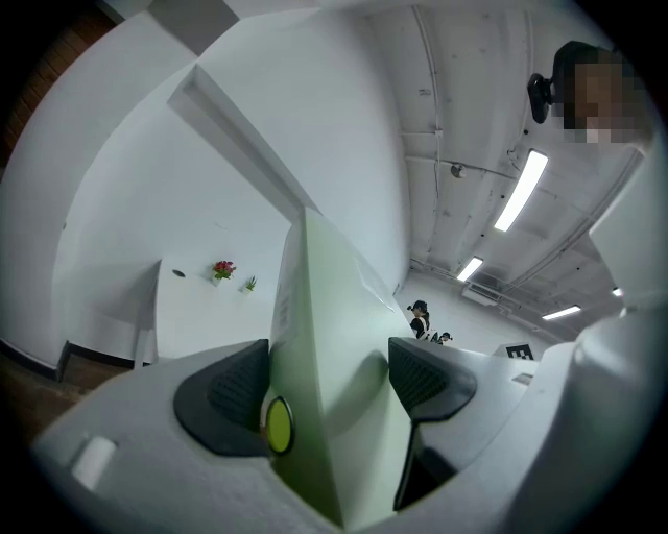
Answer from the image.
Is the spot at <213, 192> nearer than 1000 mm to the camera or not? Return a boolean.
true
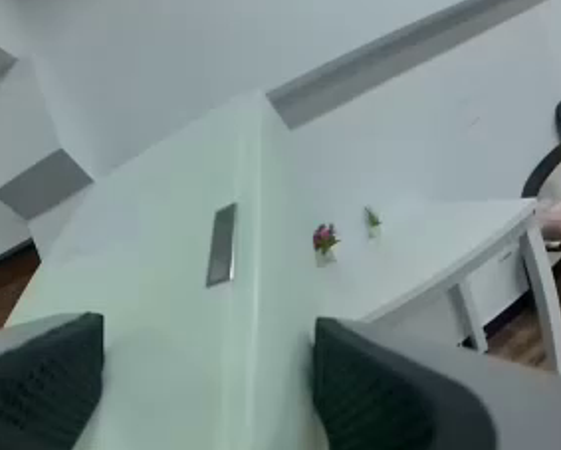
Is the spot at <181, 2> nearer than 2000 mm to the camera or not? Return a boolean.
true
